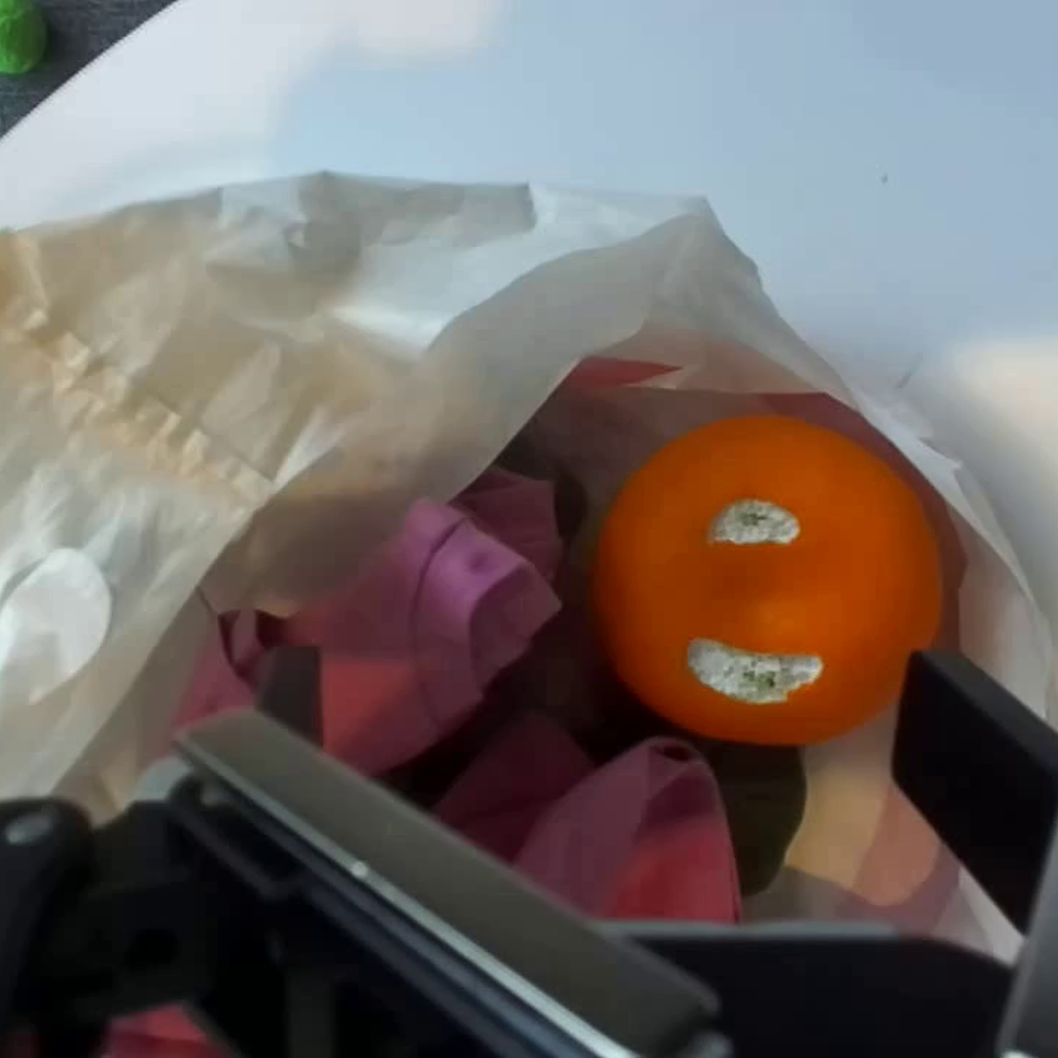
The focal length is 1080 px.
Prompt: Before I do anything, I need to know how wide the orange ball-like fruit is.
[A] 0.041 m
[B] 0.073 m
Response: [B] 0.073 m

Prompt: What's the straight distance from the orange ball-like fruit @ (767, 581) over to the bag @ (52, 440)?
[A] 0.143 m
[B] 0.102 m
[C] 0.073 m
[D] 0.201 m
Response: [A] 0.143 m

Prompt: Find which of the orange ball-like fruit and the bag lies farther from the camera.
[A] the orange ball-like fruit
[B] the bag
Response: [A] the orange ball-like fruit

